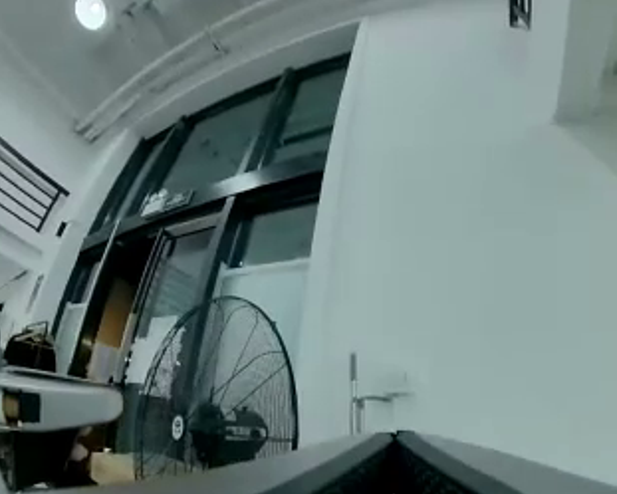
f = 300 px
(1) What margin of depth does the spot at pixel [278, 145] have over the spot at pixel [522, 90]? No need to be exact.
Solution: Approx. 1.4 meters.
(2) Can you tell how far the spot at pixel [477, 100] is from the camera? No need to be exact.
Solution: Approx. 1.4 meters.
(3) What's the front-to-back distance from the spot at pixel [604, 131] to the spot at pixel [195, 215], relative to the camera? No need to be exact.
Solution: Approx. 1.5 meters.
